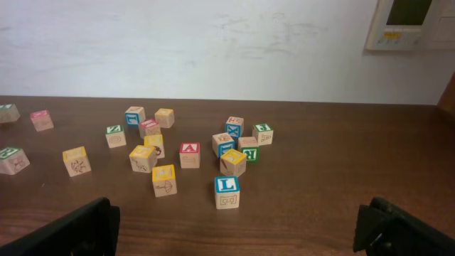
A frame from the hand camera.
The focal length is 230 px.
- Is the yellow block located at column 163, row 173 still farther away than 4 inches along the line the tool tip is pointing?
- Yes.
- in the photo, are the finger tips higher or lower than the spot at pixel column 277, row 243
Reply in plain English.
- In the photo, the finger tips appear higher than the spot at pixel column 277, row 243.
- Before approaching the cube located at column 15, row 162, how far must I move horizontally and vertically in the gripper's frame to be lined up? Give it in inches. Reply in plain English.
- Move the gripper 13.1 inches left and 5.1 inches down.
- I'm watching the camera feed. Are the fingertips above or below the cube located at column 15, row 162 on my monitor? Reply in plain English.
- In the image, the fingertips are below the cube located at column 15, row 162.
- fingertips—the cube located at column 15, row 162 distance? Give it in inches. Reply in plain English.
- My estimate: 16.8 inches.
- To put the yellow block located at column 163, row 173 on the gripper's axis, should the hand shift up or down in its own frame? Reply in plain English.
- You'd move down.
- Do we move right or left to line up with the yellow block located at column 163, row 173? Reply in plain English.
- I'd say left.
